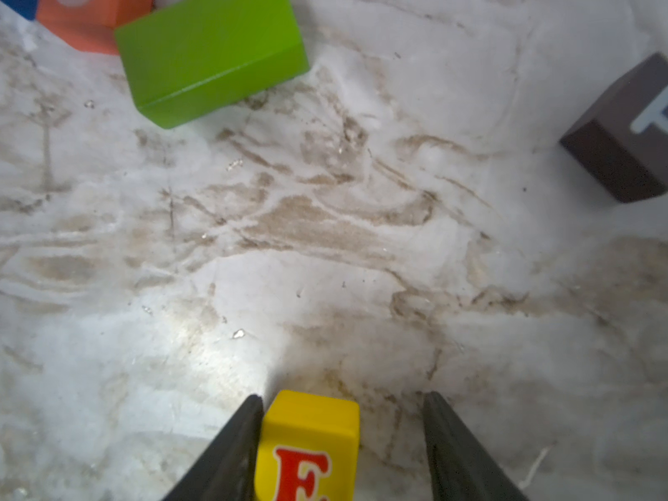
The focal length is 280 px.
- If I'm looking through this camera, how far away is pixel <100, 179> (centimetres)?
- 11.2 centimetres
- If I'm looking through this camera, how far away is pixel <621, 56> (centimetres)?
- 9.5 centimetres
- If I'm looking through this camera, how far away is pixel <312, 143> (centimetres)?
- 10.5 centimetres
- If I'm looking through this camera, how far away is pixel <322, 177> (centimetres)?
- 10.4 centimetres
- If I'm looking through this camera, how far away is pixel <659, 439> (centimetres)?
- 8.9 centimetres
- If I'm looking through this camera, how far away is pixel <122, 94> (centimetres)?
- 11.3 centimetres
